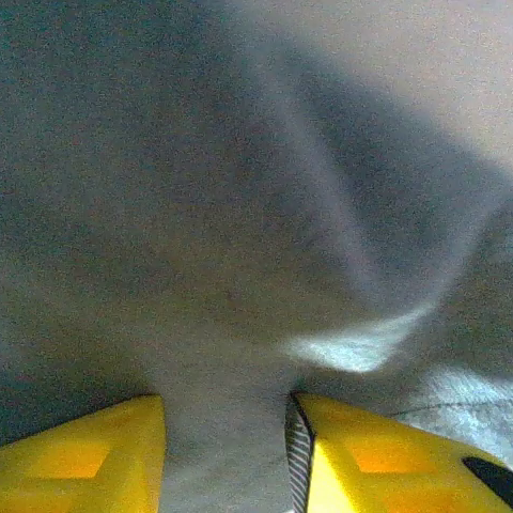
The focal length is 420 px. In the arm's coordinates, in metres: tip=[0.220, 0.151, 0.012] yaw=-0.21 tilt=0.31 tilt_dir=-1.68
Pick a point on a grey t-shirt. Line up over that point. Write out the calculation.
Grey t-shirt: at (144, 197)
Spot straight below the gripper: (226, 416)
Error right in the picture ≈ -0.010 m
Error up in the picture ≈ 0.056 m
Picture right, in the arm's axes = (cos(yaw), sin(yaw)) = (cos(-0.21), sin(-0.21)) = (0.978, -0.208)
Picture up, in the arm's axes = (-sin(yaw), cos(yaw)) = (0.208, 0.978)
Move = error right × picture right + error up × picture up = -0.010 × (0.978, -0.208) + 0.056 × (0.208, 0.978) = (0.002, 0.057) m
Goal = tip + move = (0.220, 0.151) + (0.002, 0.057) = (0.222, 0.208) m
Distance to move = √(0.002² + 0.057²) = 0.057 m
Lined up before moving (within 0.02 m)? 0.057 ≥ 0.02, so no
